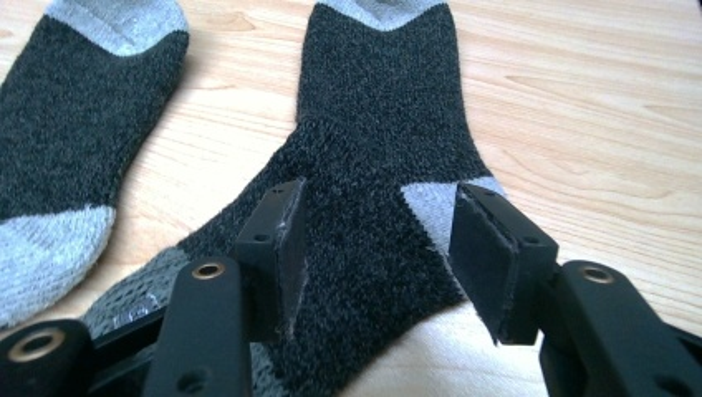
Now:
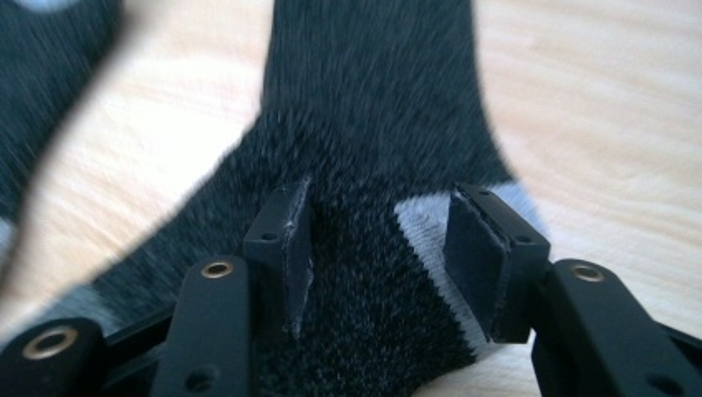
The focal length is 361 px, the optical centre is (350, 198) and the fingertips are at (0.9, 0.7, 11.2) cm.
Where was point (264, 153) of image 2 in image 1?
[303, 147]
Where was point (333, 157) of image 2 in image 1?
[353, 152]
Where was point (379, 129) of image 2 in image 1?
[387, 137]
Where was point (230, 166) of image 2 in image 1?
[279, 158]
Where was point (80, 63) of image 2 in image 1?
[157, 95]
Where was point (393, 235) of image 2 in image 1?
[400, 207]
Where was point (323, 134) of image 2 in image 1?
[346, 136]
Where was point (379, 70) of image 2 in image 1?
[386, 95]
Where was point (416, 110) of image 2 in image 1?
[414, 123]
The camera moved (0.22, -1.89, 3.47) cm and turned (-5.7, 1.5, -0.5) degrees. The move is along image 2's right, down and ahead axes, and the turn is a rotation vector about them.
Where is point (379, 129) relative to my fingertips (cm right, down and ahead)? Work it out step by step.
Same point in image 1: (387, 137)
Lens distortion: small
With the camera's turn undone = (387, 137) rotated by (5.7, -1.5, 0.5) degrees = (379, 100)
Parallax in y = 100 - 129 = -29 px
Pixels from centre = 100 - 198 = -98 px
Depth = (focal length * move down - pixels from centre * move ahead) / parallax = (361 * (-1.89) - (-98) * 3.47) / (-29) = (-682.29 - (-340.06)) / (-29) = -342.23 / (-29) = 11.8 cm
Right of the camera = (x - centre x) * depth / focal length = (379 - 350) * 11.8 / 361 = 0.9 cm
Down from the camera = (y - centre y) * depth / focal length = (129 - 198) * 11.8 / 361 = -2.3 cm
From the fingertips = (right, down, depth) - fingertips = (0.9, -2.3, 11.8) - (0.9, 0.7, 11.2) = (0.0, -3.0, 0.6) cm
Would closing now pinch that exact spot? no
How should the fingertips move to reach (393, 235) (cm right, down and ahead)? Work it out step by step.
Same point in image 1: (400, 207)
Lens distortion: small
With the camera's turn undone = (400, 207) rotated by (5.7, -1.5, 0.5) degrees = (391, 171)
Parallax in y = 171 - 235 = -64 px
Pixels from centre = 171 - 198 = -27 px
Depth = (focal length * move down - pixels from centre * move ahead) / parallax = (361 * (-1.89) - (-27) * 3.47) / (-64) = (-682.29 - (-93.69)) / (-64) = -588.6 / (-64) = 9.2 cm
Right of the camera = (x - centre x) * depth / focal length = (393 - 350) * 9.2 / 361 = 1.1 cm
Down from the camera = (y - centre y) * depth / focal length = (235 - 198) * 9.2 / 361 = 0.9 cm
From the fingertips = (right, down, depth) - fingertips = (1.1, 0.9, 9.2) - (0.9, 0.7, 11.2) = (0.2, 0.2, -2.0) cm
Would closing now pinch that exact spot? yes
